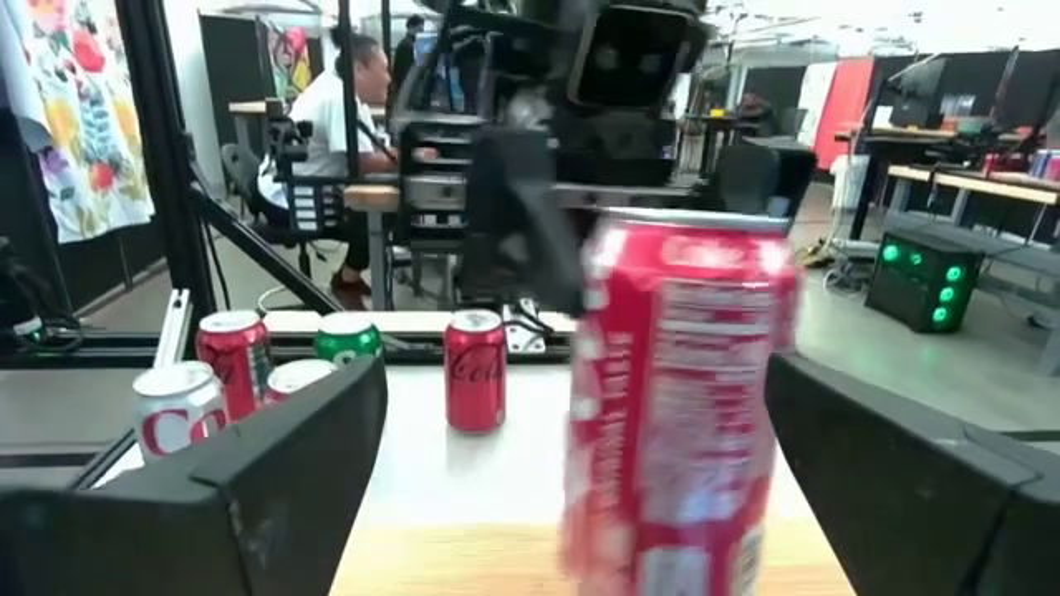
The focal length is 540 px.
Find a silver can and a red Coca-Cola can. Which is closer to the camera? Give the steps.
Silver can: at (183, 419), depth ≈ 41.7 cm
Red Coca-Cola can: at (476, 348), depth ≈ 54.9 cm
Comparison: 41.7 < 54.9
Closer to the camera: silver can
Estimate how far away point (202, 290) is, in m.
0.68
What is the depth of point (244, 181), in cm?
242.4
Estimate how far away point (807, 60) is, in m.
5.08
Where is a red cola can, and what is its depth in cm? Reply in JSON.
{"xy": [674, 295], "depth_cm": 12.1}
